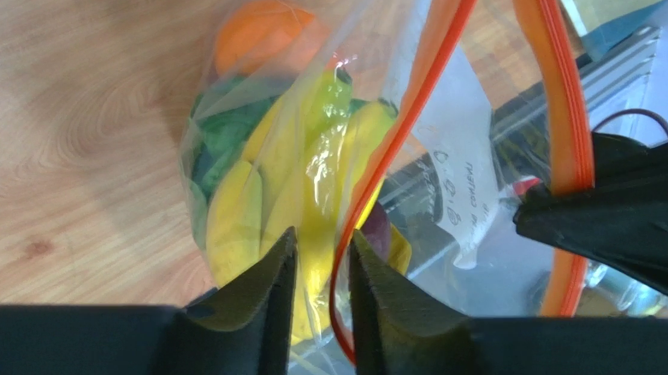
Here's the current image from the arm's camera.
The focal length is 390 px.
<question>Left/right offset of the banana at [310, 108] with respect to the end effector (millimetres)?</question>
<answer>left by 5</answer>
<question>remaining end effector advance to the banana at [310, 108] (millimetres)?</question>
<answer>37</answer>
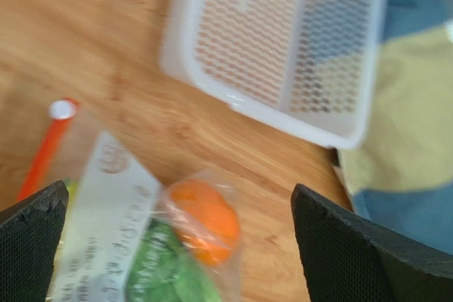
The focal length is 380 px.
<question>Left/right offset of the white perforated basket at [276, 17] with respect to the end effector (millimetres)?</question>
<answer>right by 123</answer>
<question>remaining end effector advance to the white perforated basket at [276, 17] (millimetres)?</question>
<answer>368</answer>
